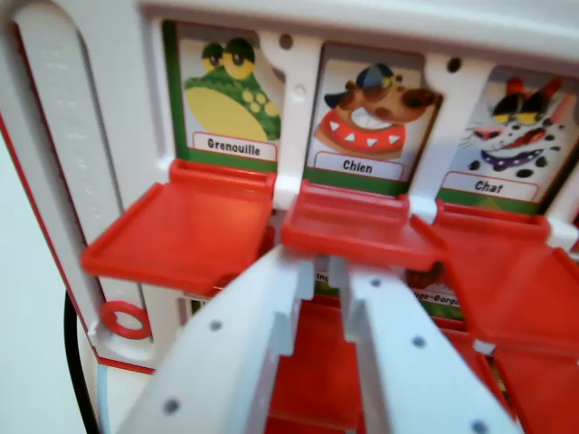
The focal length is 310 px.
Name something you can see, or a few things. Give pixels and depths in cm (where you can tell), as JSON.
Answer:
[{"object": "black cable", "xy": [74, 371]}, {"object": "red ring", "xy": [124, 319]}, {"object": "white game board", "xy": [72, 154], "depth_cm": 7.8}]

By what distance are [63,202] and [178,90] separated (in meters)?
0.049

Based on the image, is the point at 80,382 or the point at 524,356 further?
the point at 80,382

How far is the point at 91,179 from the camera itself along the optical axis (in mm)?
82

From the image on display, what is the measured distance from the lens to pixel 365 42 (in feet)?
0.184

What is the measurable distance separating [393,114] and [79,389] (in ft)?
0.501

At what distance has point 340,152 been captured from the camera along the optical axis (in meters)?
0.074

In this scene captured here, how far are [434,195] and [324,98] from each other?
3.3cm

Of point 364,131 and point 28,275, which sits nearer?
point 364,131

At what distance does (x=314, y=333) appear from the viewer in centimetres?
9.0

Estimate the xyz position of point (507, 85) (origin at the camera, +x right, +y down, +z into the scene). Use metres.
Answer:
(0.042, -0.024, 0.062)

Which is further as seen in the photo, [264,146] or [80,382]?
[80,382]

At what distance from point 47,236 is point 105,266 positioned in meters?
0.060

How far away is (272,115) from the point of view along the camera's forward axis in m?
0.072

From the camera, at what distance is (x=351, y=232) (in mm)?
61

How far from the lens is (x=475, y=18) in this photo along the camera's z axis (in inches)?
1.99

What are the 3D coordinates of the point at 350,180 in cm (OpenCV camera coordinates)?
(1.4, -0.7, 7.8)

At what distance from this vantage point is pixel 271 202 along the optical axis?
0.072 m
